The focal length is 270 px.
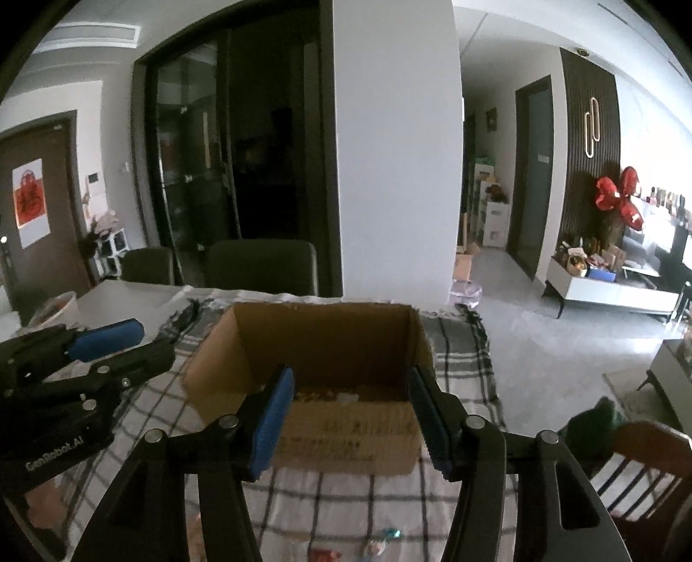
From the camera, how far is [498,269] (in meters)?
2.481

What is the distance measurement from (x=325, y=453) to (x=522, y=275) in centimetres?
281.6

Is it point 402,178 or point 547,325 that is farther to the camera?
point 547,325

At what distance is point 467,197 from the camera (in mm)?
3383

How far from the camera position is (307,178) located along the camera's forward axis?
1431mm

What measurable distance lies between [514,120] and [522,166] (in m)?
0.608

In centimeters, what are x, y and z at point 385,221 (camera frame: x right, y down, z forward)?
(19.3, -29.3, 128.5)

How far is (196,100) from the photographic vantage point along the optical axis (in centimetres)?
124.3

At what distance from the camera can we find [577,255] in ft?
4.802

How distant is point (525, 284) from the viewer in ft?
7.116

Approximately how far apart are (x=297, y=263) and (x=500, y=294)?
1972mm

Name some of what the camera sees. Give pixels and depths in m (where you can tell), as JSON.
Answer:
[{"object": "white bowl", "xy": [55, 307]}, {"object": "wooden chair", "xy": [644, 468]}, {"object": "open cardboard box", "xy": [321, 342], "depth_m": 0.336}]

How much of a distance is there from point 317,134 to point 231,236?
0.851 m

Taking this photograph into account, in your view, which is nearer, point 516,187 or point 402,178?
point 402,178

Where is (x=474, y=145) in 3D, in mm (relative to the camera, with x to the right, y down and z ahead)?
(1940, -2112, 3429)

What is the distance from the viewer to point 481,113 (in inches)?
123.94

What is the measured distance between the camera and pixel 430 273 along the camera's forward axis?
4.465ft
